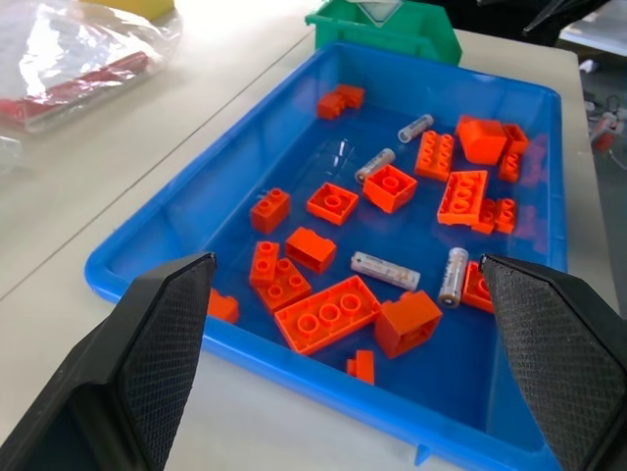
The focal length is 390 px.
From this vantage point, how far off is the spot at (305, 431)? Give it in centimetres. Just the number. 19.5
From where this photo was taken, how far away is the spot at (527, 305)? Give it in centimetres. Just the number. 8.2
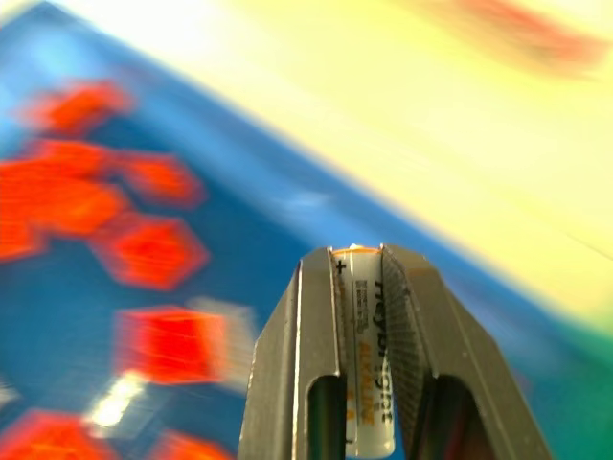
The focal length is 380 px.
From this vantage point, how far off is the spot at (586, 273)? Give it in centimetres. Just the number. 19.3
From where this photo was taken, how far away is the spot at (269, 177)? Give it in centimetres. Just the number. 21.4
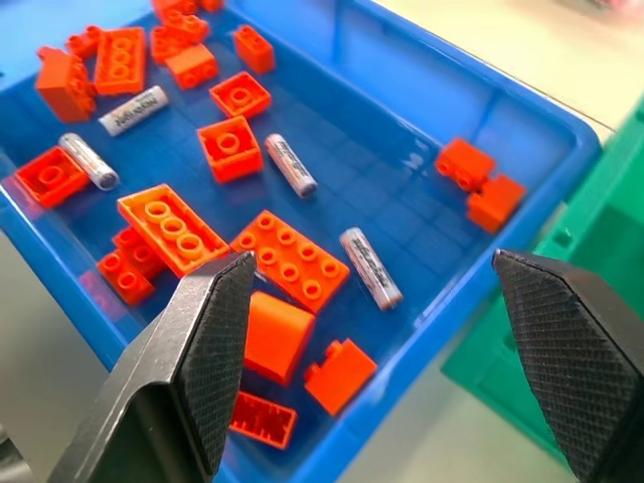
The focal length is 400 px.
From this vantage point, how far off is the spot at (39, 167)? Give it in centimetres. Just the number. 23.5
From where this photo was taken, how far away is the spot at (631, 216)? Give it in centimetres. Just the number. 22.0
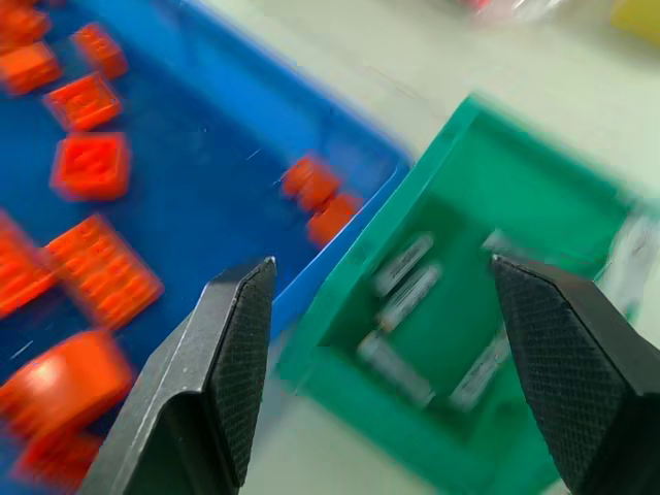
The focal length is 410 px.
From this vantage point, how far off is the spot at (299, 157)? Give it in centimetres. Just the number. 26.4
From where this photo was taken, how far away is the spot at (455, 371)? Give it in centimetres. Just the number. 22.0
